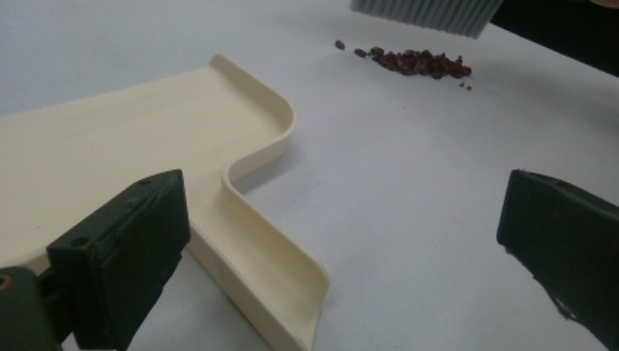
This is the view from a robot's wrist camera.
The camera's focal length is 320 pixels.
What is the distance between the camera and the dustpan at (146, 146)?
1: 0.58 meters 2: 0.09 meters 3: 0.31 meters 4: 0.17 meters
4

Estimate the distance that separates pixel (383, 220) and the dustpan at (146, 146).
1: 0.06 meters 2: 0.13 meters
2

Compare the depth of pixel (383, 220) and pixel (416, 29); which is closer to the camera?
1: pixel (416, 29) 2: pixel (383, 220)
2

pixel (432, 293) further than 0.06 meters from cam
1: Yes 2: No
1

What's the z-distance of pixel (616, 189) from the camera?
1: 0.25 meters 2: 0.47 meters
1

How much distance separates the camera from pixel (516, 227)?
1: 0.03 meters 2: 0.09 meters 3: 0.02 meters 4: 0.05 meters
2

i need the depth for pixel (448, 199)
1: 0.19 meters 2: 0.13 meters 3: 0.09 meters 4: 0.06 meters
1

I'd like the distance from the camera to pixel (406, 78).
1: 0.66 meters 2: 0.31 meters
2

